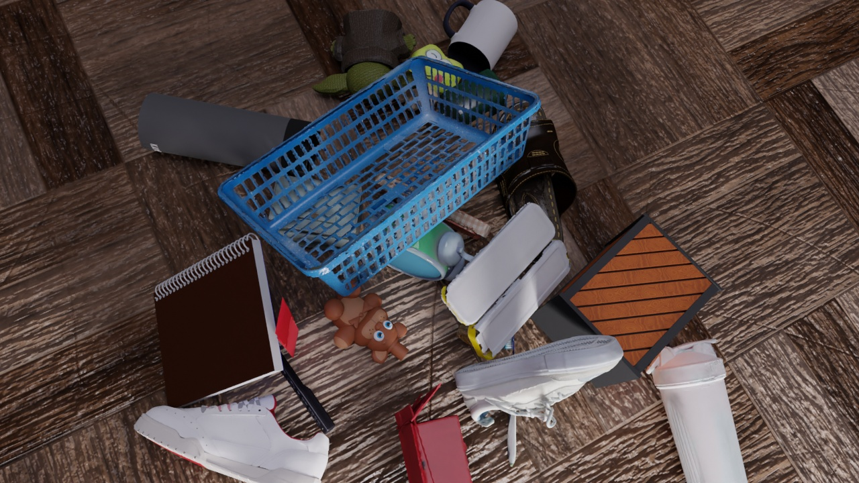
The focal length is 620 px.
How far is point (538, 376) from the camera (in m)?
0.74
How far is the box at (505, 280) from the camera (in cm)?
83.8
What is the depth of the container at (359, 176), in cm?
79.9
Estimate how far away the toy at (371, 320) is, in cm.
84.4
